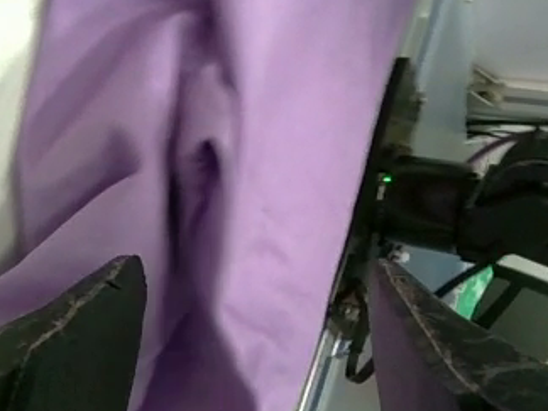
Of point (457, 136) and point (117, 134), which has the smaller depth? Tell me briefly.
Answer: Closer: point (117, 134)
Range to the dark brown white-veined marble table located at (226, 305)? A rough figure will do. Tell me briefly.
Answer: This photo doesn't show any dark brown white-veined marble table.
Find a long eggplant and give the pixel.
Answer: There isn't a long eggplant in this view.
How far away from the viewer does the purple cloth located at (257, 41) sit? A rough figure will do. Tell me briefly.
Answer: 20 cm, roughly.
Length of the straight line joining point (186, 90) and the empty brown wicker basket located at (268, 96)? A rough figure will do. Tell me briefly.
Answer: I don't see any empty brown wicker basket in this image.
